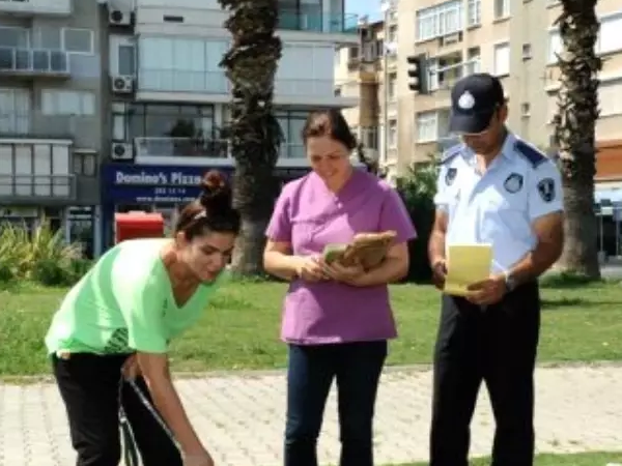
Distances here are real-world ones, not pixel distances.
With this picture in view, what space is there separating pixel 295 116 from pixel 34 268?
2937 centimetres

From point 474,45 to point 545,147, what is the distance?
1211cm

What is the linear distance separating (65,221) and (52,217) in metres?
0.91

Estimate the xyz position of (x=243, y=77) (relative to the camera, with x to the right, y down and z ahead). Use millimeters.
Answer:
(-1409, -3236, 24878)

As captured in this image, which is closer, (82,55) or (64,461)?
(64,461)

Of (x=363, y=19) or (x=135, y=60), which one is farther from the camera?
(x=363, y=19)

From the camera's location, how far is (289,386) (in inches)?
192

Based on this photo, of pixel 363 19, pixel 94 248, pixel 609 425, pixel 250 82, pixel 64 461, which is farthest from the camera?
pixel 363 19

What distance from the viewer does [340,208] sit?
15.7 ft

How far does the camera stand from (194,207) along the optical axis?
13.5 feet

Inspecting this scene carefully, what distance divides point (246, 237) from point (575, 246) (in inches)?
260

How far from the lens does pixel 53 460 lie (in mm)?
6982

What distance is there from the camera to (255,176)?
2467 cm

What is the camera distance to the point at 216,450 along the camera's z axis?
732cm

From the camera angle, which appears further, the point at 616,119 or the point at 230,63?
the point at 616,119

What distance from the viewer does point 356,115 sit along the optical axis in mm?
78428

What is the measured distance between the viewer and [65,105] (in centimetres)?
5023

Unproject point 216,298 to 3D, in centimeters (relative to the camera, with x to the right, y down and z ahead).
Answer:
(-143, 99, 1801)

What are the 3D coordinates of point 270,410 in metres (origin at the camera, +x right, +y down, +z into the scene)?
(-0.30, 1.32, 8.87)

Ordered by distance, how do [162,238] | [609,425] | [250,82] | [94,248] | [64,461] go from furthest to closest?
[94,248] > [250,82] > [609,425] > [64,461] > [162,238]

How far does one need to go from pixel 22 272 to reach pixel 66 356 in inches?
792

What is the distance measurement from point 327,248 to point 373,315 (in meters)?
0.34

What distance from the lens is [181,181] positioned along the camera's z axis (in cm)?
5033
